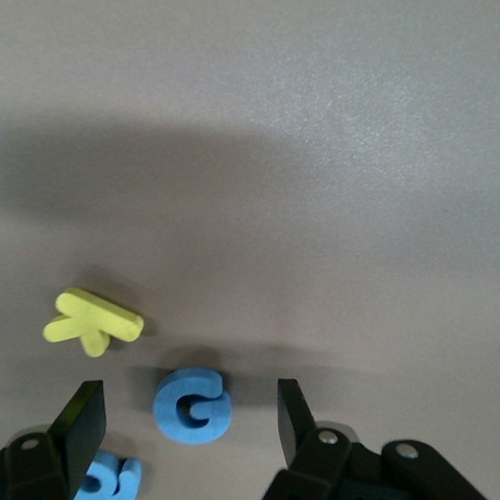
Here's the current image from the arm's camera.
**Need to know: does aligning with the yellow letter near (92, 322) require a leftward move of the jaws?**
yes

